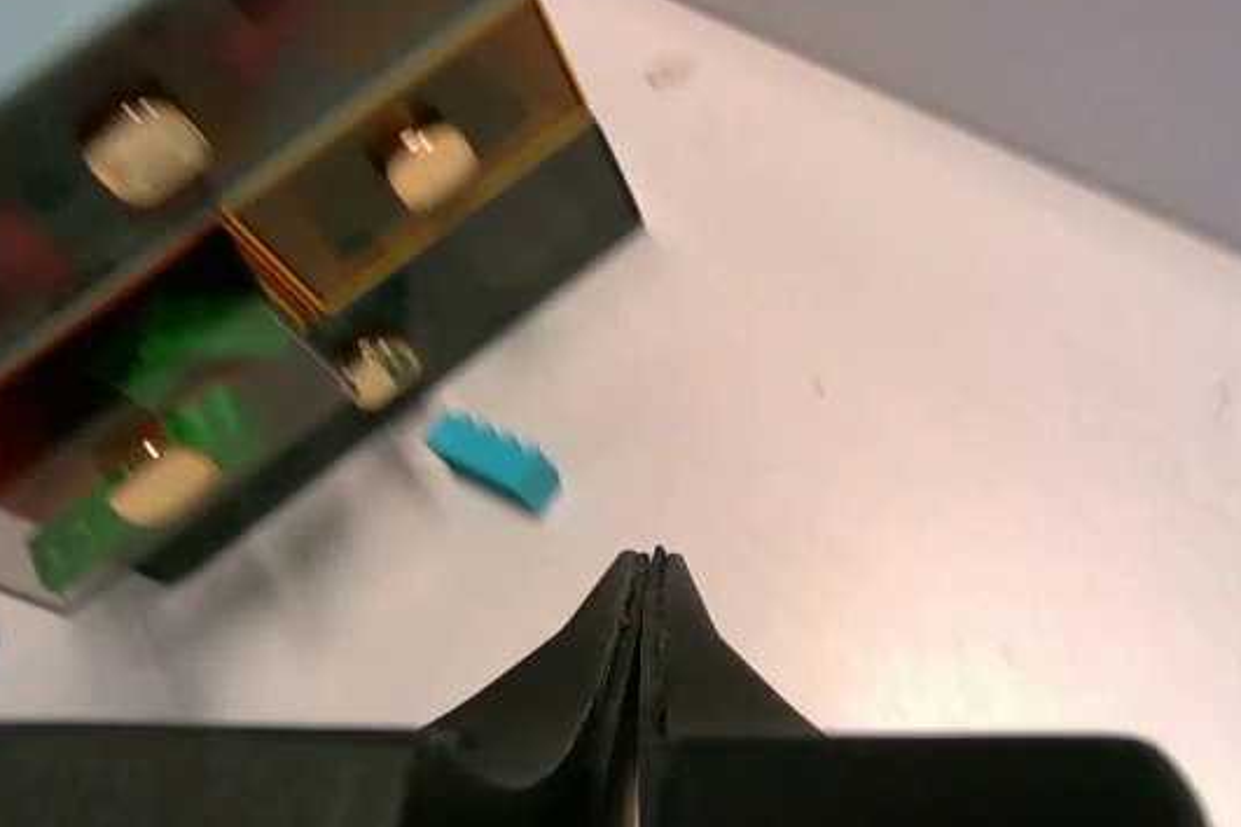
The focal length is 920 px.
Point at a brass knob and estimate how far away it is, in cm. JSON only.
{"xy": [146, 150], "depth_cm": 33.3}
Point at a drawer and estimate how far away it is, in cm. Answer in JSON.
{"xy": [494, 103], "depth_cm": 41.8}
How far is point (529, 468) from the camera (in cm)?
43.2
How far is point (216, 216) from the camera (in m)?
0.377
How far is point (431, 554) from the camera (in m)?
0.460
